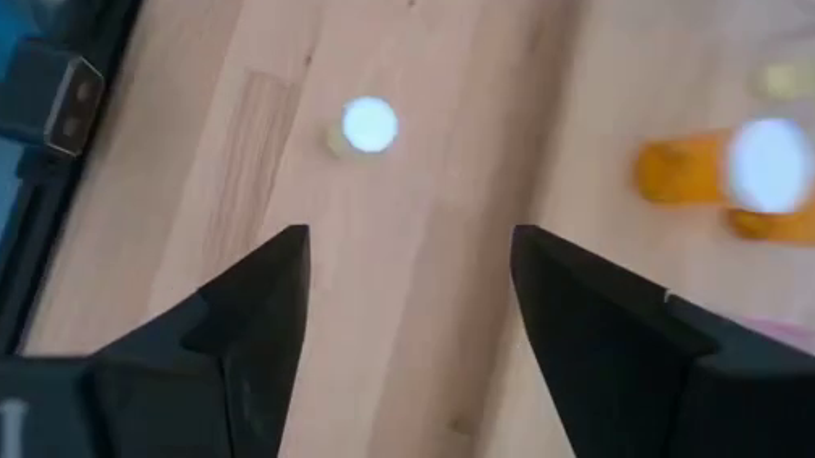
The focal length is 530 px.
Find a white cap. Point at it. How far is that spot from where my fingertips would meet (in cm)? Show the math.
Where the fingertips would meet: pixel (402, 254), depth ≈ 10.9 cm
White cap: pixel (772, 165), depth ≈ 24.6 cm
Ahead = object depth - fingertip depth = 24.6 - 10.9 = 13.7 cm
Right of the fingertips ≈ 19.0 cm
Down from the fingertips ≈ -1.8 cm
Straight-line distance = sqrt(ahead^2 + right^2 + down^2) = sqrt(13.7^2 + 19.0^2 + (-1.8)^2) = 23.5 cm
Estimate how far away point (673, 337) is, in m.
0.06
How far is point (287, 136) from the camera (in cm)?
30.3
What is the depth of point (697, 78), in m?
0.32
